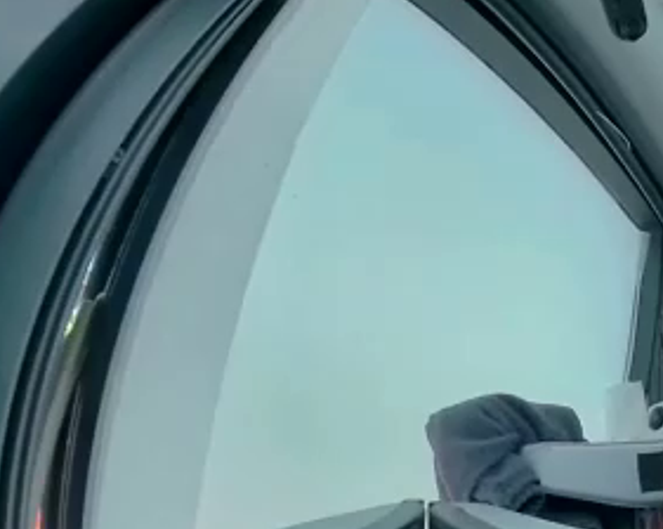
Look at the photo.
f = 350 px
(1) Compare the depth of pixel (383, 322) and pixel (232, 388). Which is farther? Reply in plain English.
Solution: Of pixel (383, 322) and pixel (232, 388), the camera is farther from pixel (383, 322).
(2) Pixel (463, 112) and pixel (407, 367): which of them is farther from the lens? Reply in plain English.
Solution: Between pixel (463, 112) and pixel (407, 367), the one lying at greater depth is pixel (463, 112).
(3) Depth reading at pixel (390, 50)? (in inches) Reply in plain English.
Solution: Pixel (390, 50) sits 15.9 inches from the camera.
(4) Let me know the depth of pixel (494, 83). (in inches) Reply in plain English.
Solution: The z-distance from the camera to pixel (494, 83) is 18.3 inches.
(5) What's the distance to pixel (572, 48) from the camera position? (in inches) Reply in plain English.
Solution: The camera's distance to pixel (572, 48) comes out to 15.6 inches.
